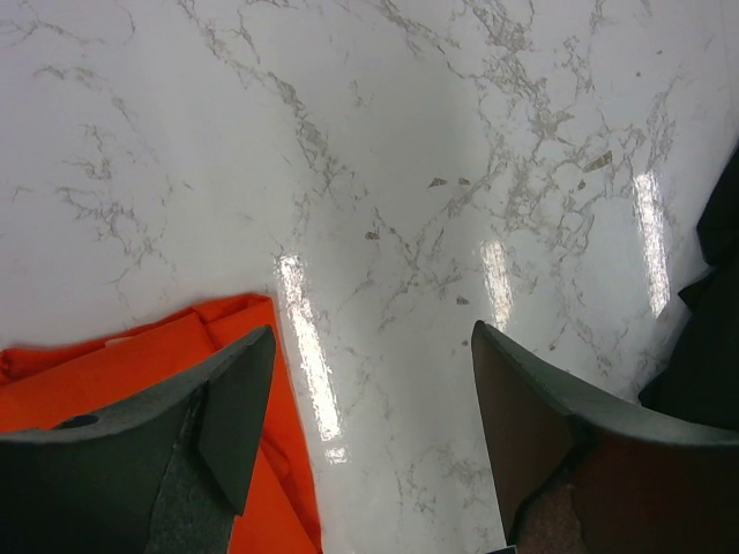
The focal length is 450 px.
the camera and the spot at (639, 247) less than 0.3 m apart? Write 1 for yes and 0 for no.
0
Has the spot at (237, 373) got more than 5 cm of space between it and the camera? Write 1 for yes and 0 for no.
1
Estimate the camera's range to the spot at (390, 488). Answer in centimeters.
Estimated at 36.3 cm.
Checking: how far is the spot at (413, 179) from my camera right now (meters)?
I'd estimate 0.335 m.
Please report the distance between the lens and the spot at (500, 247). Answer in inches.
Maybe 13.6 in.
